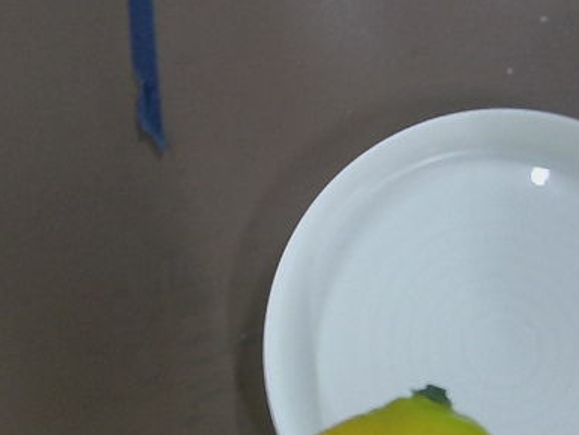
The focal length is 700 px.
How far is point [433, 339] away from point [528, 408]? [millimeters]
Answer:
45
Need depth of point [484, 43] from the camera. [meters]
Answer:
0.288
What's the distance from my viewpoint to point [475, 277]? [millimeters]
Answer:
270
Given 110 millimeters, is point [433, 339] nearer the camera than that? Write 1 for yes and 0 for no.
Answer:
0
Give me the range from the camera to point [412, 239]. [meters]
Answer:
0.270
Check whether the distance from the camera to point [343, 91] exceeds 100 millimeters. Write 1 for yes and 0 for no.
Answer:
1
